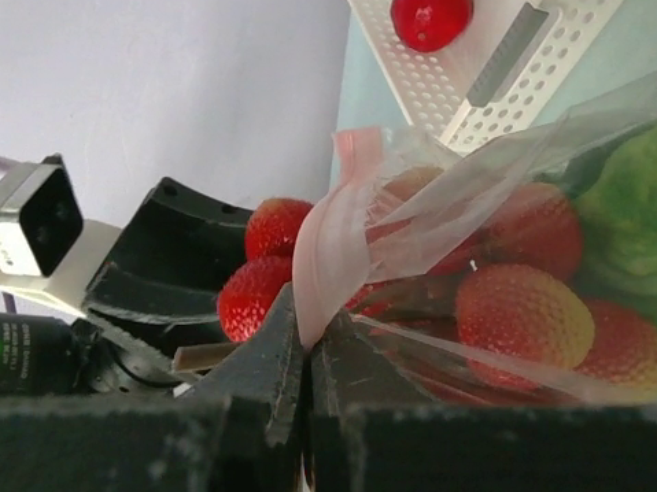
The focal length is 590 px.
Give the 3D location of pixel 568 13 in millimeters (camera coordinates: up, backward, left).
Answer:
(157, -393, -161)

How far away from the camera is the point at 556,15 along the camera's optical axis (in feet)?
1.28

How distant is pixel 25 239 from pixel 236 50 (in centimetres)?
59.6

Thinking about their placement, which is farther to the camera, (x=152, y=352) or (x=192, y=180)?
(x=192, y=180)

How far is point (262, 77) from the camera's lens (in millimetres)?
818

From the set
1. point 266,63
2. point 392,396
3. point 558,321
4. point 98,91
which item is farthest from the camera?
point 266,63

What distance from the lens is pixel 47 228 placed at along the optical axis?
0.904 ft

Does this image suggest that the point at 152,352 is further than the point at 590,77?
No

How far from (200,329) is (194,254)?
5.3cm

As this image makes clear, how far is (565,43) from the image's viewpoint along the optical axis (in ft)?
1.37

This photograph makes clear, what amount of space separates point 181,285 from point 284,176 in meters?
0.59

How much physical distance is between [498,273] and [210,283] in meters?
0.17

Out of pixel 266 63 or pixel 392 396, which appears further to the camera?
pixel 266 63

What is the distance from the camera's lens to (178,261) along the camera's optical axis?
304 millimetres

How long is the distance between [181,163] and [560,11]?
55.0 cm

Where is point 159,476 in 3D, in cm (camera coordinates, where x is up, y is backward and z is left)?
(-1.3, -3.2, 0.9)

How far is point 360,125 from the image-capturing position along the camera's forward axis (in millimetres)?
767

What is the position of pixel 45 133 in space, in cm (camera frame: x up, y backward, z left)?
(14.2, -72.7, 35.7)

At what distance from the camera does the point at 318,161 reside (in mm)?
887

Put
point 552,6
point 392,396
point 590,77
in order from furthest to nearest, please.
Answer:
1. point 590,77
2. point 552,6
3. point 392,396

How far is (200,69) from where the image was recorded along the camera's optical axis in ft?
2.57

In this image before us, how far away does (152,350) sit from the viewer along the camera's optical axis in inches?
10.62

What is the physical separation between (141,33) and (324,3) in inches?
10.18
